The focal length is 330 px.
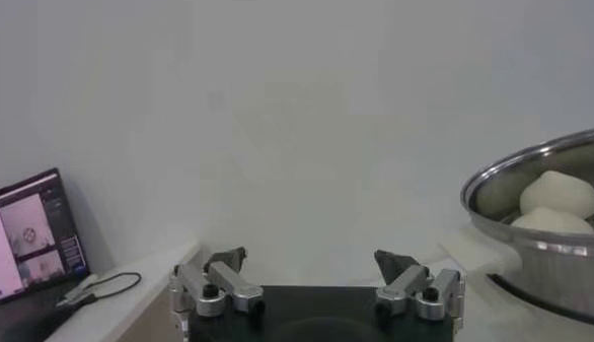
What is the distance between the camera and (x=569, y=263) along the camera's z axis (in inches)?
9.74

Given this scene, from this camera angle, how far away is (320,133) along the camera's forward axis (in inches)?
26.26

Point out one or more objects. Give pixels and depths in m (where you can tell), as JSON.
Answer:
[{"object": "monitor", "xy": [23, 238], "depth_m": 0.728}, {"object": "steamer", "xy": [540, 204]}]

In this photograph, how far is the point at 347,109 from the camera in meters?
0.654

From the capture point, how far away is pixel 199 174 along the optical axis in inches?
27.69

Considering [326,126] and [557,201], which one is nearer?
[557,201]

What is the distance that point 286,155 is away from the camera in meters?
0.680

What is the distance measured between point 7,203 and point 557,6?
114.6cm

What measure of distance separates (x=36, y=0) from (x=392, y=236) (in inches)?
34.44

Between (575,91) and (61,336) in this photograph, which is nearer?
(61,336)

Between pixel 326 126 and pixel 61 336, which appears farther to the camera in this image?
pixel 326 126

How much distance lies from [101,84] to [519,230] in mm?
761

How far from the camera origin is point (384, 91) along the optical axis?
25.28 inches

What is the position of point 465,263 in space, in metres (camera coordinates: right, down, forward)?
(0.156, 0.085, 0.305)

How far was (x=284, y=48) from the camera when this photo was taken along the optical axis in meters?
0.647

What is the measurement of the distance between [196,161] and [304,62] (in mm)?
301

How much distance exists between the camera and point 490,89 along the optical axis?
24.25 inches

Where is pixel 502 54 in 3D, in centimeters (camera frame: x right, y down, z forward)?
(37.2, -21.1, 59.9)
